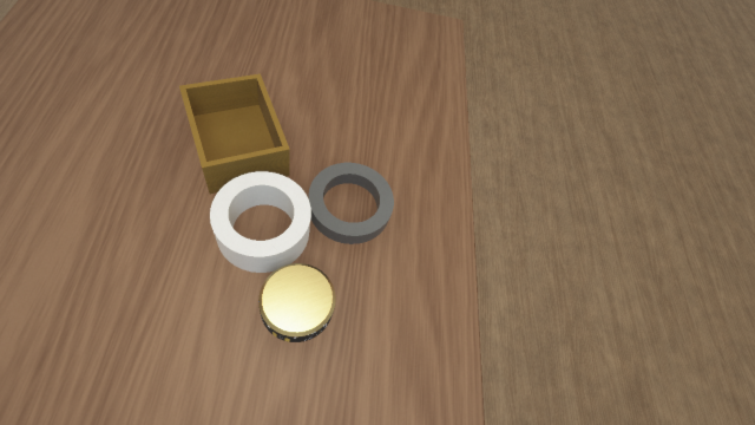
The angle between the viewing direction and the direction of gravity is 31 degrees.
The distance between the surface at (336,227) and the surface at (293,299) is 110 mm.
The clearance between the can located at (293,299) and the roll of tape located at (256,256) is 10 mm.
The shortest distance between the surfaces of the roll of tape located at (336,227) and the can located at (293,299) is 56 mm.
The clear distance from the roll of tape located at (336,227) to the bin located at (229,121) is 38 mm.
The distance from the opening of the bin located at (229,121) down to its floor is 52 mm.
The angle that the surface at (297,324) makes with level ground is 0 degrees.
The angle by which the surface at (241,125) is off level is 0 degrees.
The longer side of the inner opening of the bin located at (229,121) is 122 mm.
